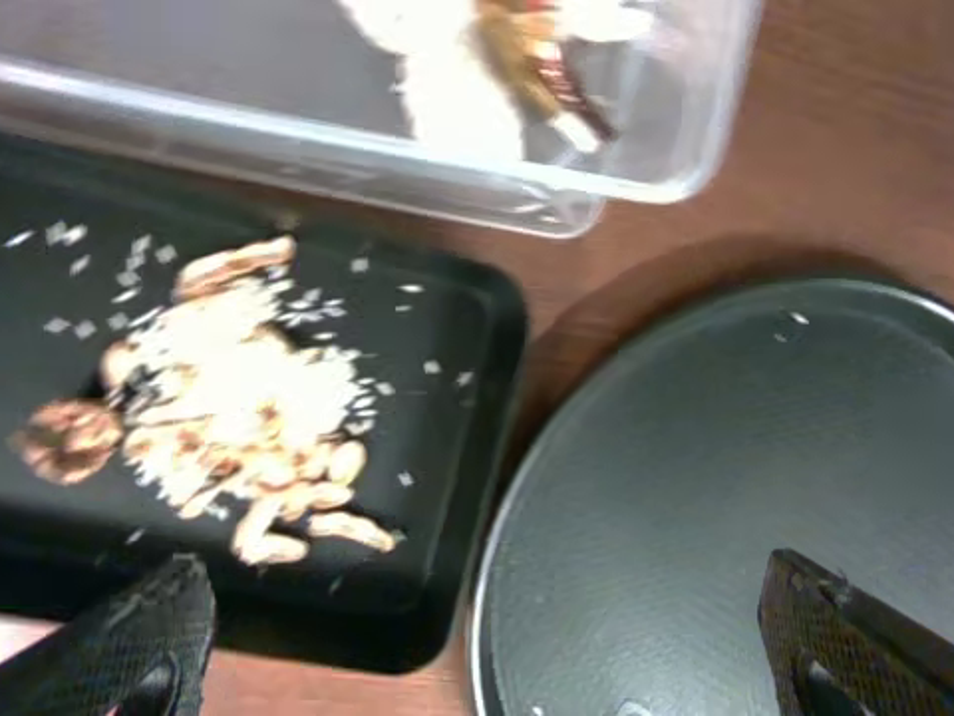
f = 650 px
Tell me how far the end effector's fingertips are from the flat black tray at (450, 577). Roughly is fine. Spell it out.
two hundred twenty-two millimetres

